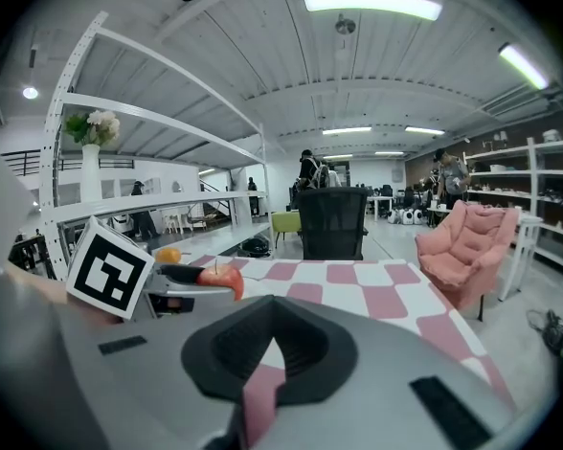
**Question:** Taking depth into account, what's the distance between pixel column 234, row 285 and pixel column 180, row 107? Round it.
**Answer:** Approximately 149 cm.

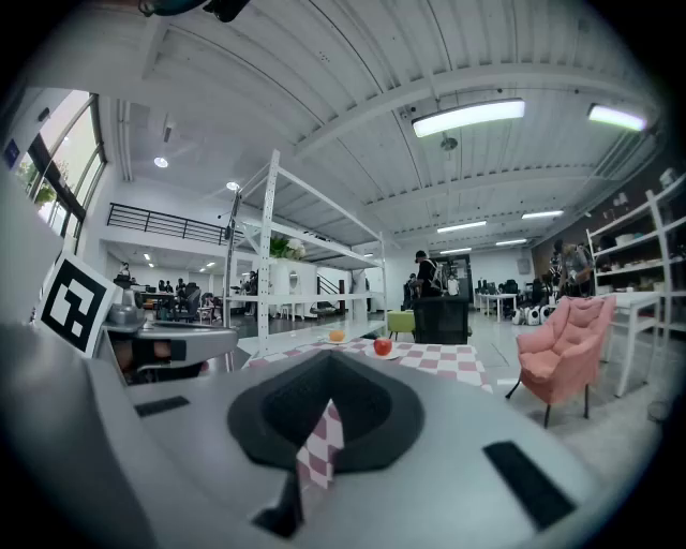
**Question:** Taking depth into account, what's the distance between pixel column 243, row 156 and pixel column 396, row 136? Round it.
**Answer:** Approximately 183 cm.

